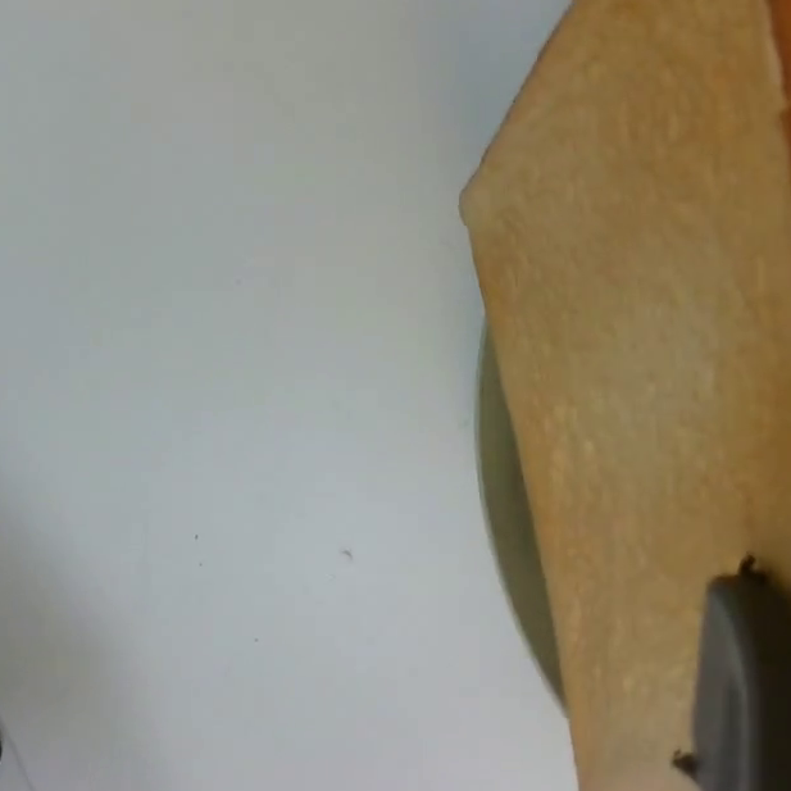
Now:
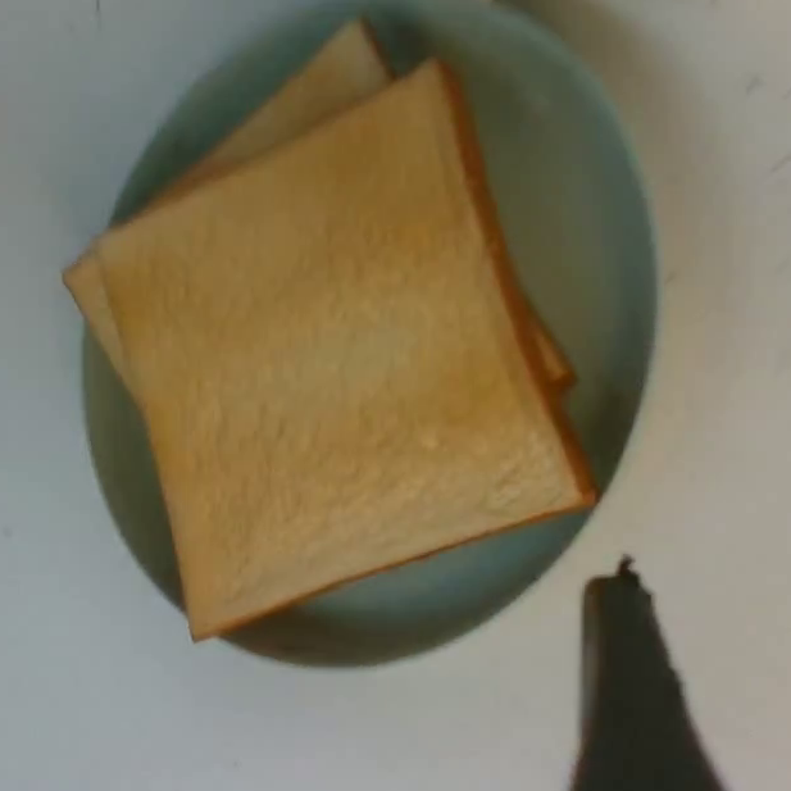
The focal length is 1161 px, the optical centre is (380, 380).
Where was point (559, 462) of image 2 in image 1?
out of view
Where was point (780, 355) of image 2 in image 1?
out of view
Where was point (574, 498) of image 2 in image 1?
out of view
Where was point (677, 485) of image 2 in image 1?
out of view
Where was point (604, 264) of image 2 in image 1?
out of view
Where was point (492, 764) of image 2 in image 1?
out of view
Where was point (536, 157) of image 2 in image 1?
out of view
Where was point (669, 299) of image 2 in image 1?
out of view
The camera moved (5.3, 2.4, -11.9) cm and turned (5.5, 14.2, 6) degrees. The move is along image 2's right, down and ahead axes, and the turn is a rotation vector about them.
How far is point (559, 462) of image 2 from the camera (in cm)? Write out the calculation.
In image 1: out of view, so can't triangulate
Depth by eye ≈ 27.9 cm
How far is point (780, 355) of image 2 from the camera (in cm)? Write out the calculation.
In image 1: out of view, so can't triangulate
Depth by eye ≈ 29.1 cm
